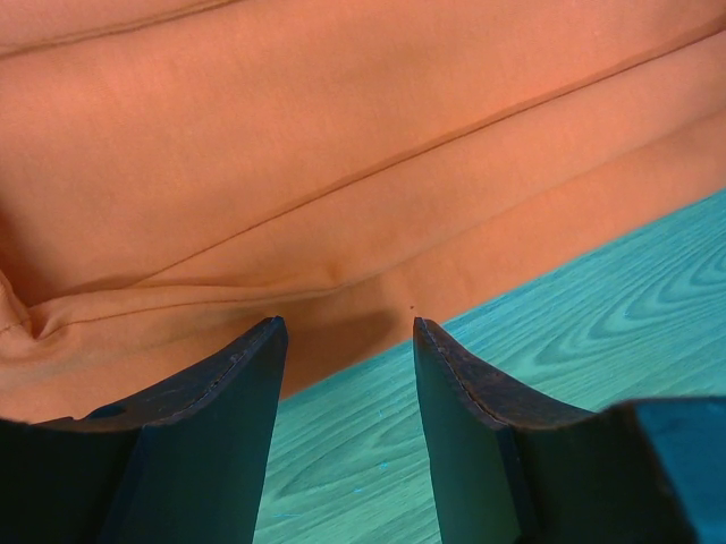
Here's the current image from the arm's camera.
The camera depth at the surface at <364, 506> is 19.6 centimeters.
When the surface at <610, 188> and the surface at <592, 404> are compared by camera distance, the farther is the surface at <592, 404>.
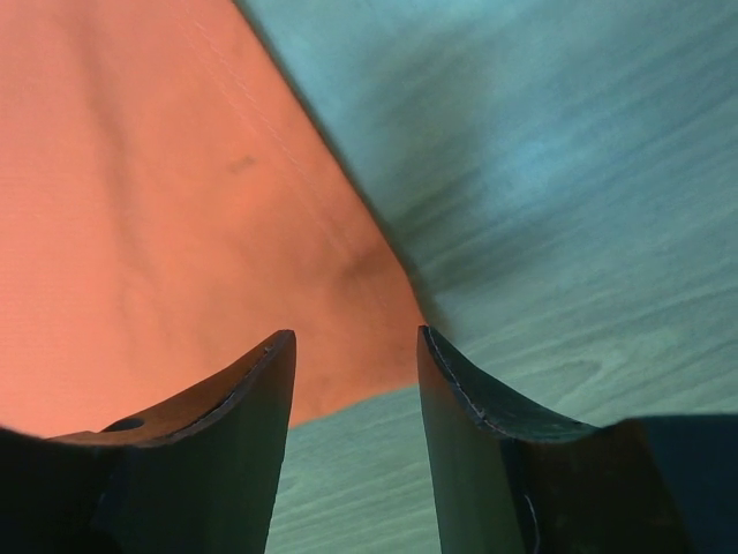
The camera depth at the surface at <138, 331> is 19.1 centimeters.
When the surface at <188, 234> and the surface at <180, 420> are compared by camera distance, the farther is the surface at <188, 234>.
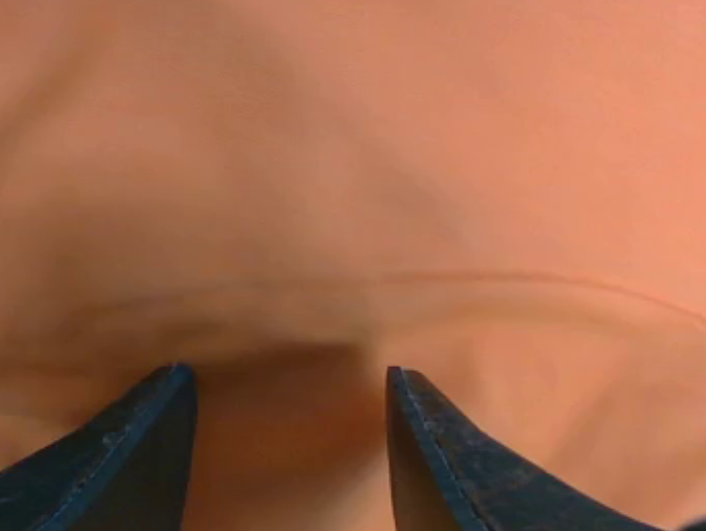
The camera depth at the surface at <406, 143> is 15.0 centimeters.
When the surface at <122, 433> and the surface at <361, 497> are compared by camera distance, the farther is the surface at <361, 497>.
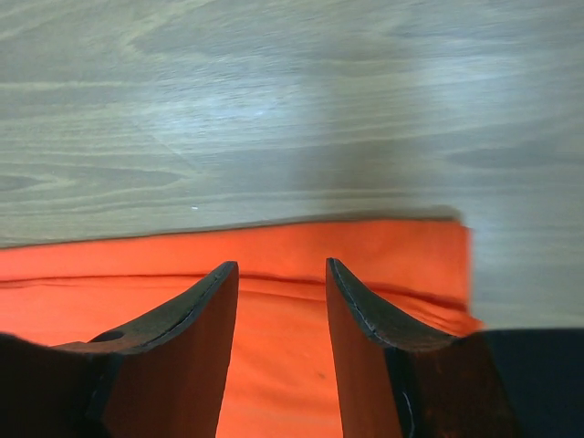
The camera depth at the surface at <293, 281> is 21.7 centimeters.
When the surface at <286, 178> and the surface at <536, 90> are compared by camera distance, the farther is the surface at <286, 178>.
